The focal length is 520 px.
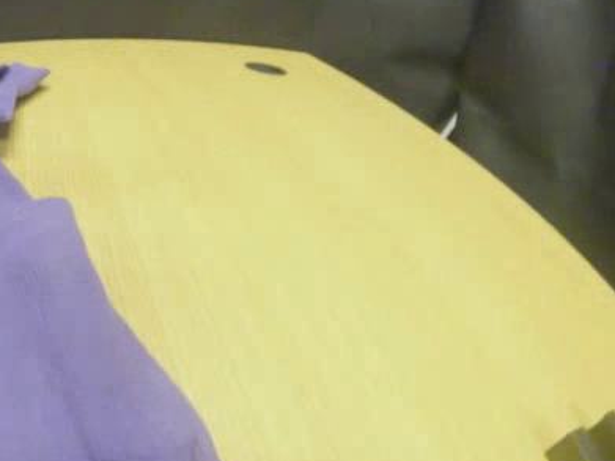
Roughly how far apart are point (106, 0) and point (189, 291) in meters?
0.590

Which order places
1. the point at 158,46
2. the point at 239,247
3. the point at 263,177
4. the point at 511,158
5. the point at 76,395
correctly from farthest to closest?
the point at 511,158
the point at 158,46
the point at 263,177
the point at 239,247
the point at 76,395

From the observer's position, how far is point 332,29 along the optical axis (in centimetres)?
76.5

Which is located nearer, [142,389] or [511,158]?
[142,389]

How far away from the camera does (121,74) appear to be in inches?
19.28

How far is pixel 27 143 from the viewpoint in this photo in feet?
1.007

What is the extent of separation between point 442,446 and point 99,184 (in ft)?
0.785

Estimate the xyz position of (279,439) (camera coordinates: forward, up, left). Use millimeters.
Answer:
(163, -81, 6)

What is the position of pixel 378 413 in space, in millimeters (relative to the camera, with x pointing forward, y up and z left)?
(190, -78, -32)

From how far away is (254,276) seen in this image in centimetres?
24.1

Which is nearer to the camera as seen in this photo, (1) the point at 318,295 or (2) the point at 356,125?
(1) the point at 318,295

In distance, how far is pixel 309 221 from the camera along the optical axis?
0.306 metres

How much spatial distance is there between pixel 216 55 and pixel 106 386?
59.3 centimetres

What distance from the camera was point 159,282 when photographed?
0.216 m

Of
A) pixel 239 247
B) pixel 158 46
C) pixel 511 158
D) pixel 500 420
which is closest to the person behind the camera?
pixel 500 420

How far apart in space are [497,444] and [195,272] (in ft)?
0.545

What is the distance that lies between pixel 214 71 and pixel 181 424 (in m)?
0.509

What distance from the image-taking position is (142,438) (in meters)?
0.136

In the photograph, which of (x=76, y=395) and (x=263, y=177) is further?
(x=263, y=177)

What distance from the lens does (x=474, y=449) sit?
191mm

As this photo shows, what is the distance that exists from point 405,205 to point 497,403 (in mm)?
189

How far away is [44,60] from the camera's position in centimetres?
50.8

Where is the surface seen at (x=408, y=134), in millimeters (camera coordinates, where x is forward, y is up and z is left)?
(542, 119, -115)
